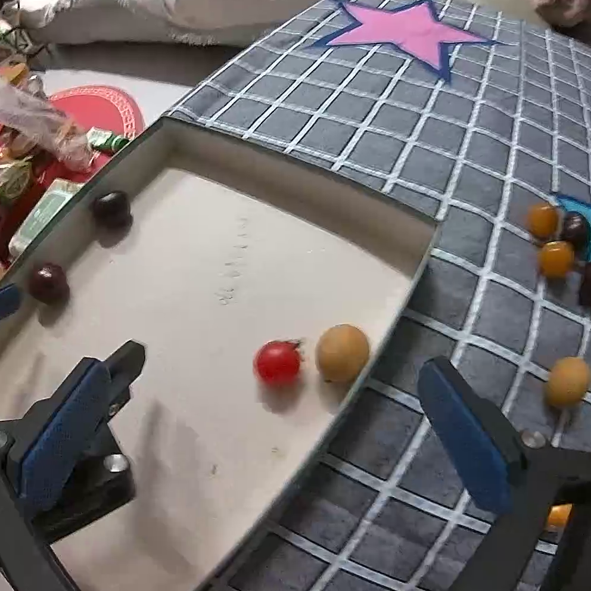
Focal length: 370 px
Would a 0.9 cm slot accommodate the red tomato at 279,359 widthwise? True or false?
False.

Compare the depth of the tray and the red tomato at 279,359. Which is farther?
The tray.

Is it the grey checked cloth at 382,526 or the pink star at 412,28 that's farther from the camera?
The pink star.

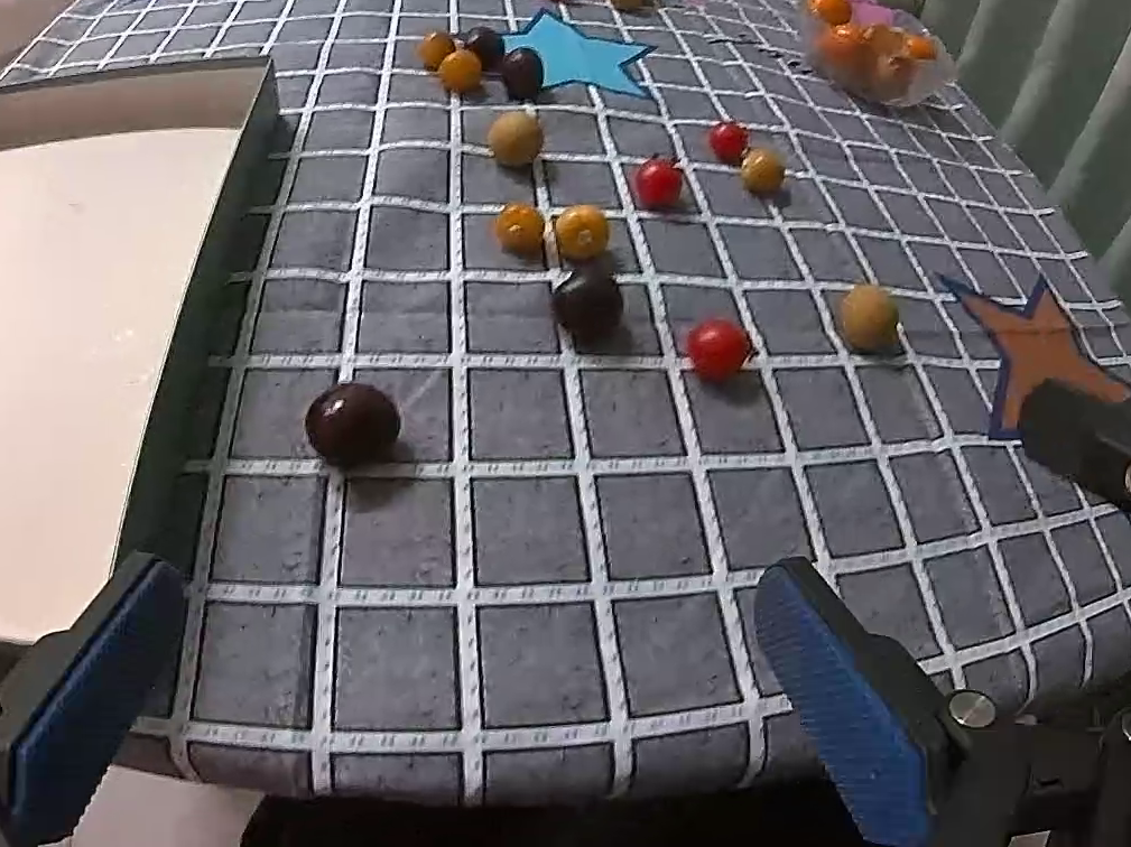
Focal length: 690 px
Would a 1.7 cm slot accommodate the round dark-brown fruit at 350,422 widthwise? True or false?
False.

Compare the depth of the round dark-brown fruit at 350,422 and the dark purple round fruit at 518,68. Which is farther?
The dark purple round fruit.

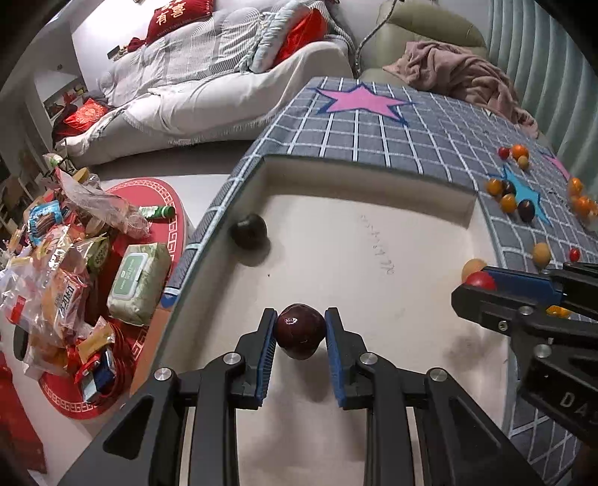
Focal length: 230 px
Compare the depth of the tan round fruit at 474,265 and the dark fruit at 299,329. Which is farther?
The tan round fruit.

